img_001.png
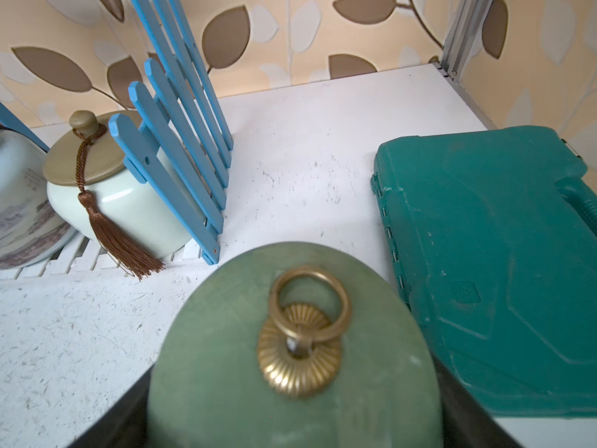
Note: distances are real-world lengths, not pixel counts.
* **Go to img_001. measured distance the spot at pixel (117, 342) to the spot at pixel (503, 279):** 34.8 cm
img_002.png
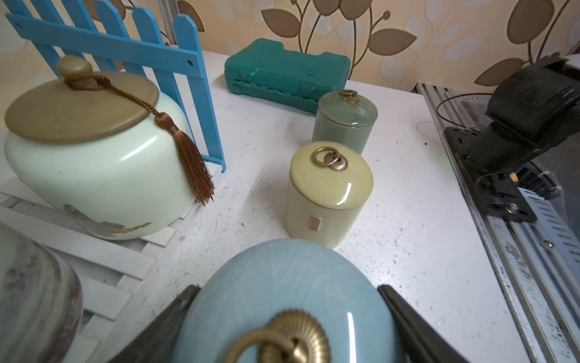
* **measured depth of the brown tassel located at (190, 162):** 19.3 cm
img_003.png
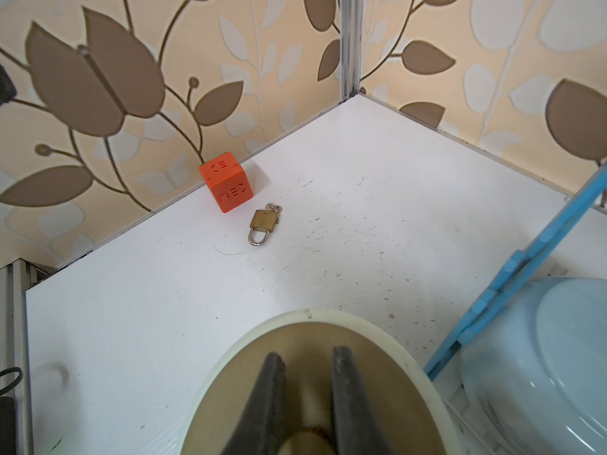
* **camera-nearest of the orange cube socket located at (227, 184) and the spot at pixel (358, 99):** the orange cube socket located at (227, 184)
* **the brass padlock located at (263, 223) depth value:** 39.9 cm
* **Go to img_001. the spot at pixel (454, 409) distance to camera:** 6.4 cm
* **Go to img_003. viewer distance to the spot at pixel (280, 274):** 35.3 cm
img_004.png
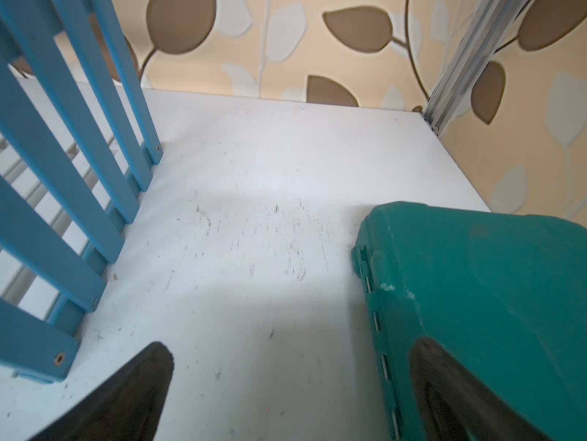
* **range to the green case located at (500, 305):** 15.6 cm
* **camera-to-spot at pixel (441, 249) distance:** 17.6 cm
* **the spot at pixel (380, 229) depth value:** 18.3 cm
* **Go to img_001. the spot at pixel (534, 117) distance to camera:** 35.1 cm
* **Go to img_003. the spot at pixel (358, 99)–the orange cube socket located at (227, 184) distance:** 37.7 cm
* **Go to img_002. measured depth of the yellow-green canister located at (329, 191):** 17.0 cm
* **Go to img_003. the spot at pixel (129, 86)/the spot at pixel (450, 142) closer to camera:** the spot at pixel (129, 86)
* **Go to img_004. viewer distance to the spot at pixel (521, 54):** 31.2 cm
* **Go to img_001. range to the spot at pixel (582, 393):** 15.6 cm
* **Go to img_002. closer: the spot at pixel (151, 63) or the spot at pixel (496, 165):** the spot at pixel (151, 63)
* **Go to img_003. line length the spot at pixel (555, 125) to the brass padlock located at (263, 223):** 43.3 cm
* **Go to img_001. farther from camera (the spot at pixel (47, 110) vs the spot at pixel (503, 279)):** the spot at pixel (47, 110)
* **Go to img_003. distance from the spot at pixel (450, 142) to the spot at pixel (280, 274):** 39.2 cm
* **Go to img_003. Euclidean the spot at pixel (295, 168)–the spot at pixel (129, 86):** 28.7 cm
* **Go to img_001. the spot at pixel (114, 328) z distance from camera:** 25.7 cm
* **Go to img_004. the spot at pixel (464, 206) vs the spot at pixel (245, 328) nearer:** the spot at pixel (245, 328)
